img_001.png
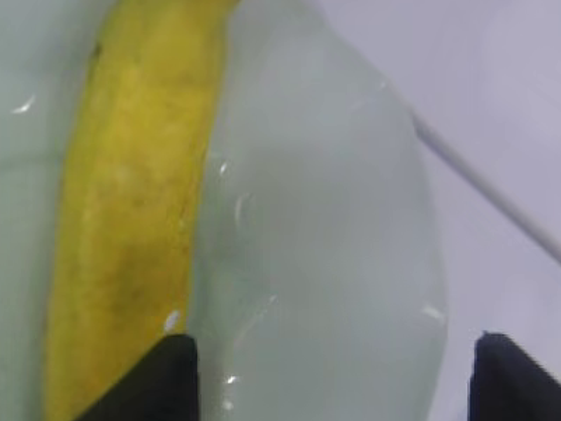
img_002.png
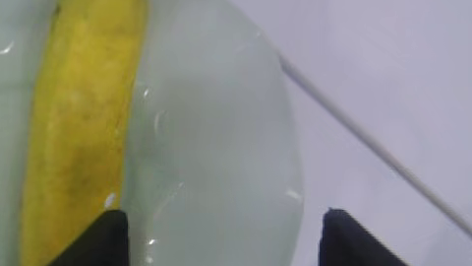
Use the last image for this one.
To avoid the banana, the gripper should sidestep right.
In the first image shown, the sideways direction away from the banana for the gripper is right.
